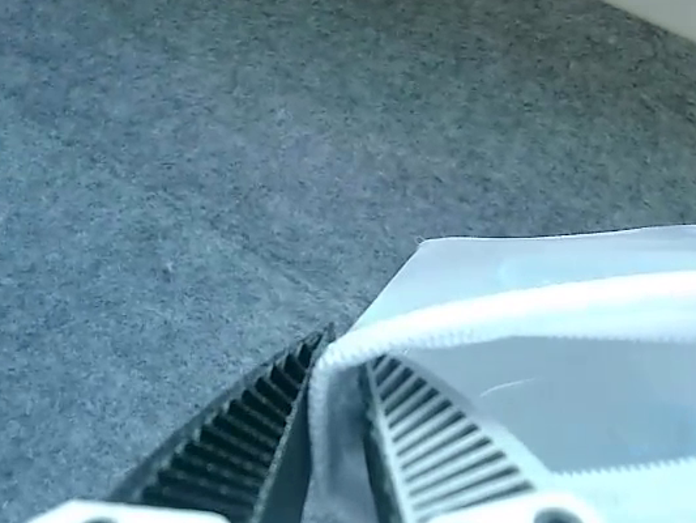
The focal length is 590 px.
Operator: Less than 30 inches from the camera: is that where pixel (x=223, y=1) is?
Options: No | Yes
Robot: Yes
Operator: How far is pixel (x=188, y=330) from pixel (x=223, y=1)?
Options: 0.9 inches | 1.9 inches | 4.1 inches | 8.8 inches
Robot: 8.8 inches
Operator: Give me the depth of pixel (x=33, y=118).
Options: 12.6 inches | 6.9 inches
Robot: 12.6 inches
